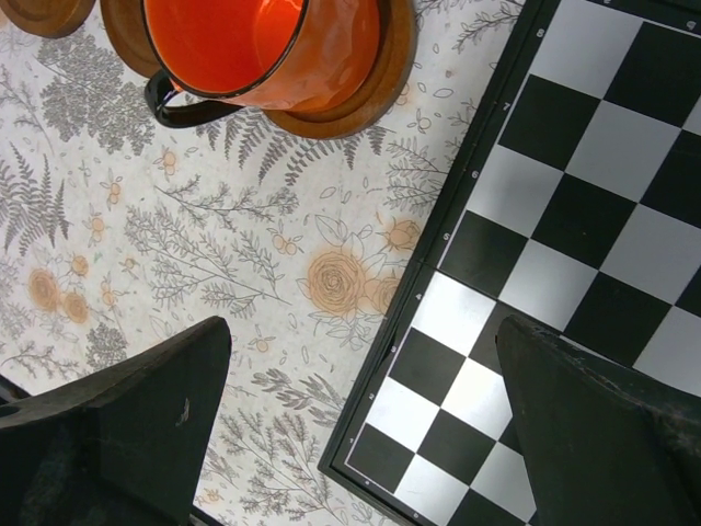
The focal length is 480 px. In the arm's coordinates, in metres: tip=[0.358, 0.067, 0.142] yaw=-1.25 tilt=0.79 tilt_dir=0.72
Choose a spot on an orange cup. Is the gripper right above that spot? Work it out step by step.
Orange cup: pixel (248, 44)
Spot straight below the gripper: (447, 269)
Error right in the picture ≈ -0.115 m
Error up in the picture ≈ 0.127 m
Picture right, in the arm's axes = (cos(yaw), sin(yaw)) = (cos(-1.25), sin(-1.25)) = (0.315, -0.949)
Picture up, in the arm's axes = (-sin(yaw), cos(yaw)) = (0.949, 0.315)
Move = error right × picture right + error up × picture up = -0.115 × (0.315, -0.949) + 0.127 × (0.949, 0.315) = (0.084, 0.149) m
New position = tip + move = (0.358, 0.067) + (0.084, 0.149) = (0.442, 0.216) m
Distance to move = √(0.084² + 0.149²) = 0.171 m
Lined up (within 0.02 m)? 0.171 ≥ 0.02, so no
